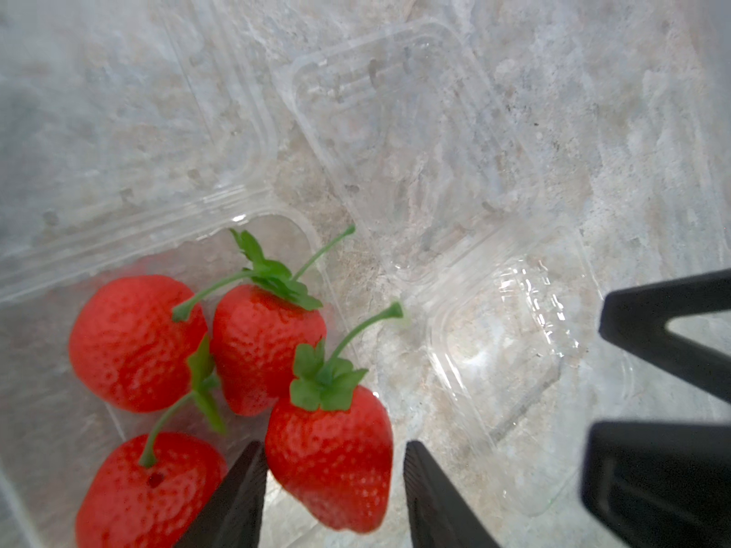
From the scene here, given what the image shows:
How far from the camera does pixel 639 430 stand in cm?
5.0

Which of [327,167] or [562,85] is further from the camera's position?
[562,85]

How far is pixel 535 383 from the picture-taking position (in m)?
0.187

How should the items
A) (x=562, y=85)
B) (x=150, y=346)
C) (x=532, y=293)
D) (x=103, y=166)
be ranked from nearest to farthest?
1. (x=150, y=346)
2. (x=103, y=166)
3. (x=532, y=293)
4. (x=562, y=85)

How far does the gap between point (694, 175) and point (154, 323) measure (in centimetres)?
39.5

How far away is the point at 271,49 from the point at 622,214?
250 millimetres

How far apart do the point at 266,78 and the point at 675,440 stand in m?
0.157

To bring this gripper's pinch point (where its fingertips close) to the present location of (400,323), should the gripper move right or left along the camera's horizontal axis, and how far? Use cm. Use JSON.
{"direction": "right", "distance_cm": 2.6}

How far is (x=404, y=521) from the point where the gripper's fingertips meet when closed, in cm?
8.1

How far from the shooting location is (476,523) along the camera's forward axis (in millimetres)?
65

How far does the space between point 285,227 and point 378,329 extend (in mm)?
62

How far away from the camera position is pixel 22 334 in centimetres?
8.9

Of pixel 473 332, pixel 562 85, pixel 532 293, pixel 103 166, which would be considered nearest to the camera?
pixel 103 166

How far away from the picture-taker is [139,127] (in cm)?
10.8

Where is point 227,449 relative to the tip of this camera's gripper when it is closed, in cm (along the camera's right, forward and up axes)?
(-4.5, 1.9, -1.2)

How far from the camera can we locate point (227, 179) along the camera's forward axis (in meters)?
0.121

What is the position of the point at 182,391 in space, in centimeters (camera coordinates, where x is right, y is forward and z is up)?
(-5.4, 8.5, -3.2)

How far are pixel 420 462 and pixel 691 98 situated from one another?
379mm

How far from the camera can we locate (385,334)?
0.482ft

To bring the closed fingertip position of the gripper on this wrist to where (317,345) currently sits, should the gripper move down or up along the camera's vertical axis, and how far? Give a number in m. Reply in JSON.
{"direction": "up", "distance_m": 0.031}

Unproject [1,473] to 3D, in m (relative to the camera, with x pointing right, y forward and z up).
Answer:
(-0.115, 0.085, -0.059)

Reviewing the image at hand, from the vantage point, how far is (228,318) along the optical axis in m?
0.090

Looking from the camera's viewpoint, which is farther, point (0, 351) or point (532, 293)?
point (532, 293)

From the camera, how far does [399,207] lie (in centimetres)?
15.5

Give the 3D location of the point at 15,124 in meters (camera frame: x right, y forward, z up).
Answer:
(-0.118, 0.092, 0.047)

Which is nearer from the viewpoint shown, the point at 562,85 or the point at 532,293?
the point at 532,293

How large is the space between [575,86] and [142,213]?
0.883ft
